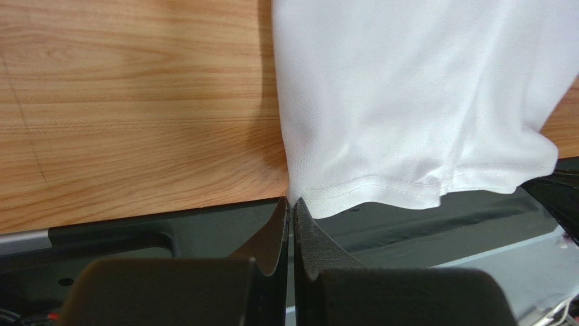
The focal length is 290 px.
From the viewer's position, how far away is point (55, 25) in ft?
0.321

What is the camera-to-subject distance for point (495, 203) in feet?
0.911

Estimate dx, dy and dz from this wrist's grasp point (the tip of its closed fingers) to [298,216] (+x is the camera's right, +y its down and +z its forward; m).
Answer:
(0.003, 0.001, -0.035)

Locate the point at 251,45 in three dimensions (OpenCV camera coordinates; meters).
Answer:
(-0.018, -0.051, 0.123)

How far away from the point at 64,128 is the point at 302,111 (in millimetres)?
100

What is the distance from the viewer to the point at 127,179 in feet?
0.454

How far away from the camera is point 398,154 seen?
0.591 ft

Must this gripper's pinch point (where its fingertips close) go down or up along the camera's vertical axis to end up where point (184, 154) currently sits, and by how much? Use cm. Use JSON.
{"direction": "up", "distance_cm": 2.5}

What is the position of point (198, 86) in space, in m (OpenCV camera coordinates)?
(-0.041, -0.034, 0.126)

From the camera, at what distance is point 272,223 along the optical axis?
107 millimetres

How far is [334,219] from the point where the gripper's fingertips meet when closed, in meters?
0.067

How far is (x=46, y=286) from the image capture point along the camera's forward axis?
0.147 metres

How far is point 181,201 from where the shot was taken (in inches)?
6.13

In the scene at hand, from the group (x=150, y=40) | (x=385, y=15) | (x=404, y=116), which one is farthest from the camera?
(x=404, y=116)

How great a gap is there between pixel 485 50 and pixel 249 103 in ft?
0.445

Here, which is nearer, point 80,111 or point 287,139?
point 80,111

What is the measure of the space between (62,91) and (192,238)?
3.88 inches

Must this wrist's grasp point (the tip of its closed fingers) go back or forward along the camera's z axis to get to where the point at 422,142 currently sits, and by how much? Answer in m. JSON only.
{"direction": "forward", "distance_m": 0.032}

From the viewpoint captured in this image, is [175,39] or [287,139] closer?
[175,39]

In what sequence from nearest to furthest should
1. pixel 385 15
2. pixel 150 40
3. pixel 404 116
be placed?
pixel 150 40
pixel 385 15
pixel 404 116

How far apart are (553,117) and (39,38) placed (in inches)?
12.77

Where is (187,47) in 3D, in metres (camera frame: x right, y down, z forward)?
(-0.042, -0.047, 0.115)

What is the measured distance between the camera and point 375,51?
14.4 centimetres

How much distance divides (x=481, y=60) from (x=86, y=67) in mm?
195

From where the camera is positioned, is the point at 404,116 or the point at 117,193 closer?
the point at 117,193

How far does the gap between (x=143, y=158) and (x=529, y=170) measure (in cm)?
24.7

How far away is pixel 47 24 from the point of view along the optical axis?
9.7 centimetres
